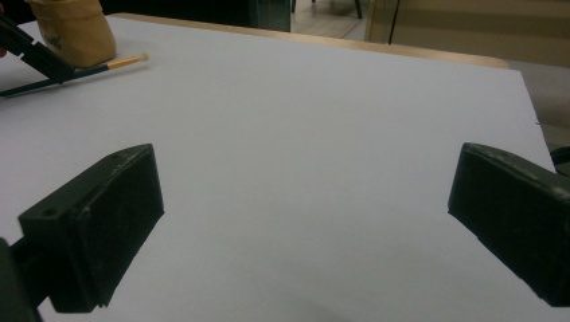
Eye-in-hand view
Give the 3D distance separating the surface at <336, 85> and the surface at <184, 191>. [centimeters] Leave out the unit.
20.5
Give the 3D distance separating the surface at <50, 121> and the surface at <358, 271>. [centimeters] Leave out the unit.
30.6
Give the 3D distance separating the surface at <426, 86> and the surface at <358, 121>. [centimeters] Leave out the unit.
11.0
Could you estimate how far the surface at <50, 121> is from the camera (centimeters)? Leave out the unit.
27.7
